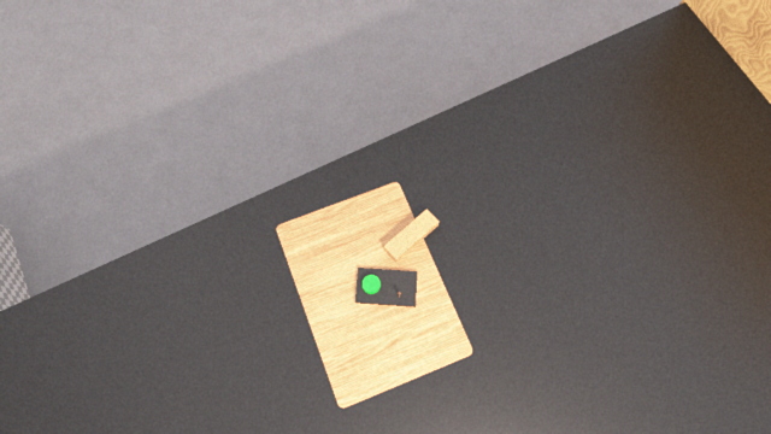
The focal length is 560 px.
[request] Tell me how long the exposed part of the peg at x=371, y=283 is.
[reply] 1.4 cm.
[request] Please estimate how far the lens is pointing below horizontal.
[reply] 70 deg.
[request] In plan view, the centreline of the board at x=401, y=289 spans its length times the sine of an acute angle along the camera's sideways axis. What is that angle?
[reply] 87 deg.
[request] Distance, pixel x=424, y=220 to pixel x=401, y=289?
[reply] 15.6 cm.
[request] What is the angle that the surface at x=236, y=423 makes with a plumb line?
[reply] 90 deg.
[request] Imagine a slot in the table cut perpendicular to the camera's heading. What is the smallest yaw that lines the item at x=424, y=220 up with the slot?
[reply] 42 deg.
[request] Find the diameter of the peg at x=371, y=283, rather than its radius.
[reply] 3.7 cm.
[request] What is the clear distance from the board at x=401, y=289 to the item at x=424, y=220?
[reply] 1.8 cm.
